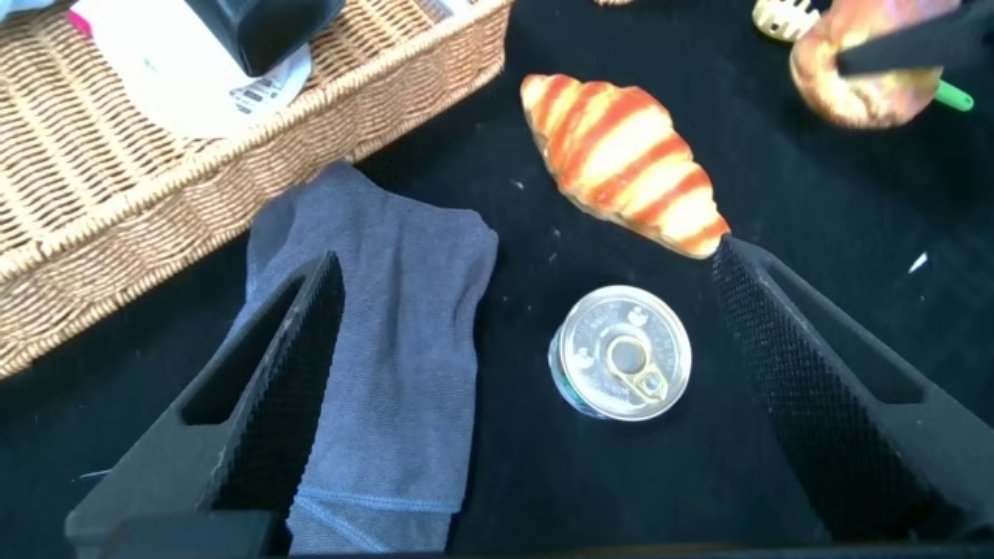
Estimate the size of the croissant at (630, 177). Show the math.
True span ≈ 12.2 cm
Endpoints: (569, 78), (677, 252)
Apparent span = √((677 - 569)² + (252 - 78)²) = 205 px
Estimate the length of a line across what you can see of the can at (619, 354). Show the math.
True span ≈ 6.6 cm
Endpoints: (619, 286), (619, 420)
Apparent span = 420 - 286 = 134 px
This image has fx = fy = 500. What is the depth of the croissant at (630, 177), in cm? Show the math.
Depth = focal length · true span / apparent span = 500 · 12.2 / 205 = 29.8 cm
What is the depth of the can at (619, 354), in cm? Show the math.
Depth = focal length · true span / apparent span = 500 · 6.6 / 134 = 24.6 cm
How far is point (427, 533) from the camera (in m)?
0.234
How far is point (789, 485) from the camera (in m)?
0.267
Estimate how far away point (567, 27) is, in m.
0.358
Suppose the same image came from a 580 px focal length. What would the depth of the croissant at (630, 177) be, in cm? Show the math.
Depth = focal length · true span / apparent span = 580 · 12.2 / 205 = 34.5 cm
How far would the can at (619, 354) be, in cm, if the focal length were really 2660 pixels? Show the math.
Depth = focal length · true span / apparent span = 2660 · 6.6 / 134 = 131.0 cm
